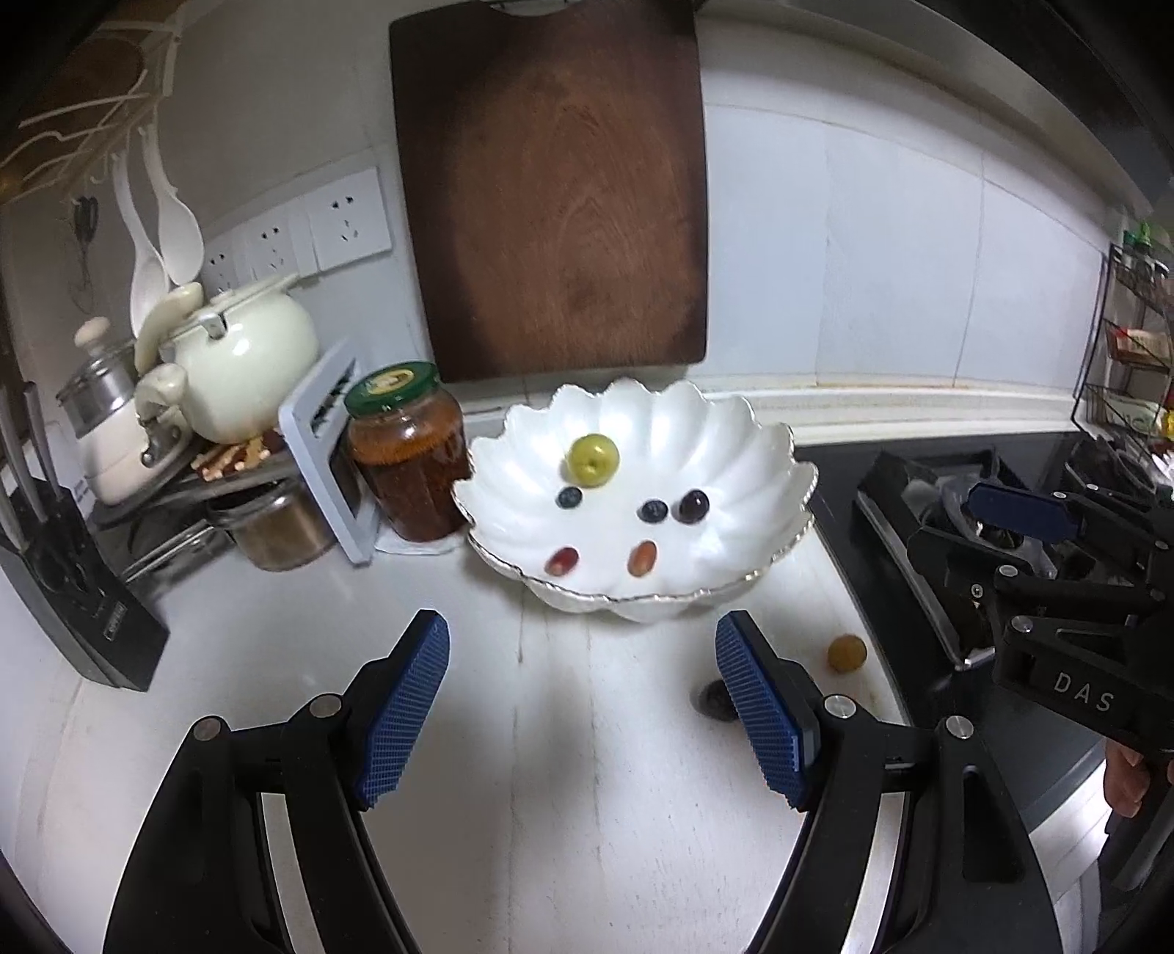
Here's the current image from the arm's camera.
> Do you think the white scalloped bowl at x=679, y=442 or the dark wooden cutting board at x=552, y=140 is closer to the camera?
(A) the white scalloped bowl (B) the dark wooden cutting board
B
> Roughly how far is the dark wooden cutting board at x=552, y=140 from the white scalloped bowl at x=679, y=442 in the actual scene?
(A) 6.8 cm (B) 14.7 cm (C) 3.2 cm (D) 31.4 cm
D
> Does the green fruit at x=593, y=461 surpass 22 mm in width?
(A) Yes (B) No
A
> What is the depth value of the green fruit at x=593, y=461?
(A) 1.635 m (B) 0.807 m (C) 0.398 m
C
